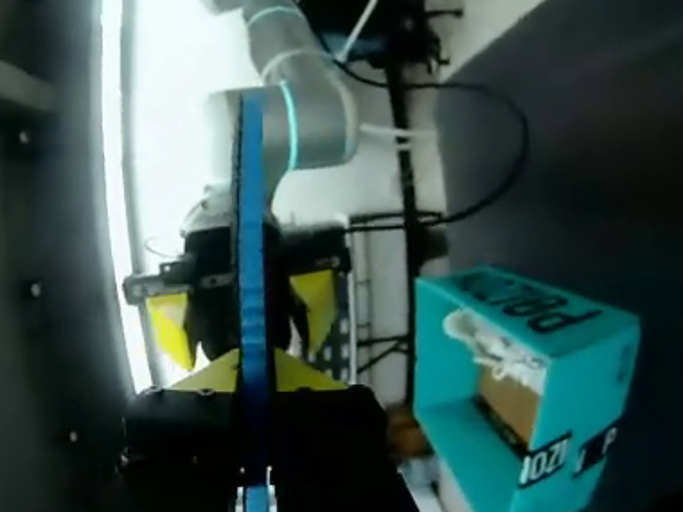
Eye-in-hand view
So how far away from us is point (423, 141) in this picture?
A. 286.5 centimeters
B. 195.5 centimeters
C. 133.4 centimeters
A
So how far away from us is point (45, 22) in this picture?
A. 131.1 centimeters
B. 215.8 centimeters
B
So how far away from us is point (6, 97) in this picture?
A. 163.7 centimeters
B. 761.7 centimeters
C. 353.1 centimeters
A
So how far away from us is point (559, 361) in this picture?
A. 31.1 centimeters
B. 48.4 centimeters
A
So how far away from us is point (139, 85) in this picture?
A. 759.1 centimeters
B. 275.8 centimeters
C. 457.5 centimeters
B
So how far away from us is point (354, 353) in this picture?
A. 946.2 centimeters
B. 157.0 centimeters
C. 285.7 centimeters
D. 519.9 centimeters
C
